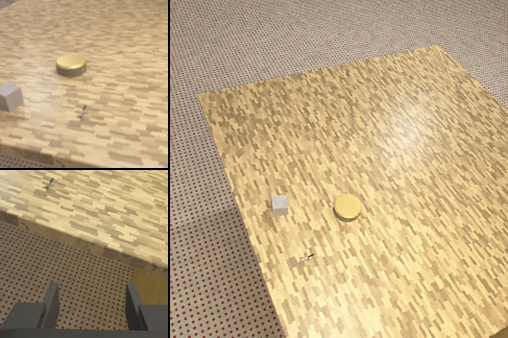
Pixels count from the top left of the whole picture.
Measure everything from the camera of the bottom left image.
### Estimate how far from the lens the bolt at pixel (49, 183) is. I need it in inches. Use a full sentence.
The bolt at pixel (49, 183) sits 18.2 in from the camera.

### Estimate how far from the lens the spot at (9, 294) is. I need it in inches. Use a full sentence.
The spot at (9, 294) sits 38.2 in from the camera.

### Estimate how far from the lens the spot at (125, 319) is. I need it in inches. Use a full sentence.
The spot at (125, 319) sits 39.8 in from the camera.

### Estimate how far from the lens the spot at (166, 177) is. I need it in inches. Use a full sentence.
The spot at (166, 177) sits 24.2 in from the camera.

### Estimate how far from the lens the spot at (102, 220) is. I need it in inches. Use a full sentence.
The spot at (102, 220) sits 17.0 in from the camera.

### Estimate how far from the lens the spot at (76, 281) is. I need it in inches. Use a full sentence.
The spot at (76, 281) sits 42.7 in from the camera.

